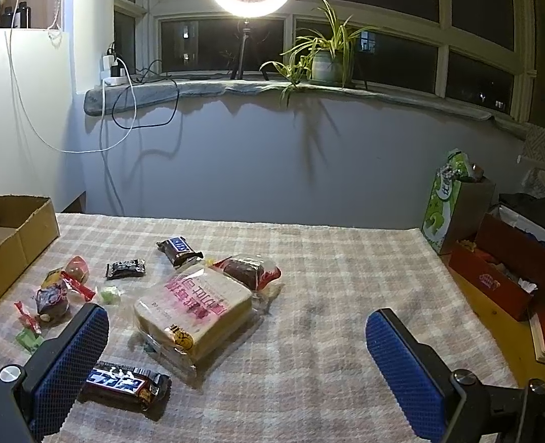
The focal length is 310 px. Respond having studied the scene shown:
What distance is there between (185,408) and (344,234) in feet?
1.136

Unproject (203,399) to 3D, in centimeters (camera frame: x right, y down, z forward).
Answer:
(-5.2, 14.4, 21.8)

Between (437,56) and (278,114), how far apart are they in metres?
1.291

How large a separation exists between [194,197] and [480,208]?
3.011 ft

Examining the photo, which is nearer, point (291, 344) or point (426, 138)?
point (291, 344)

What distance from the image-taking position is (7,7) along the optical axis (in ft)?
1.500

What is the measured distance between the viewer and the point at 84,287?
11.62 inches

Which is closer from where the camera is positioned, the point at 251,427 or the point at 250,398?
the point at 251,427

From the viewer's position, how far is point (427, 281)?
1.238 ft

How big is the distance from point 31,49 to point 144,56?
3.028ft

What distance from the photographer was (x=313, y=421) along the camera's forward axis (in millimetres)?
208

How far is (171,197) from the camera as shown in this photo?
2.931ft

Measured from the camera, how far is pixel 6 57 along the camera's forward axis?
41.1cm

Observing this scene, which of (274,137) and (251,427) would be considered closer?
(251,427)

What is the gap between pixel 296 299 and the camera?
13.42 inches

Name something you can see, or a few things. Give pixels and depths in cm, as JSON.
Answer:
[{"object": "bagged bread", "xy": [195, 313], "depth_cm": 26.6}, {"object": "dark packet", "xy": [125, 268], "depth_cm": 34.8}]

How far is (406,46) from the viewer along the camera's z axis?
1.406 meters

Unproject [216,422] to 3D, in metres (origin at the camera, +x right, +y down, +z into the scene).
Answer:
(-0.039, 0.154, 0.201)
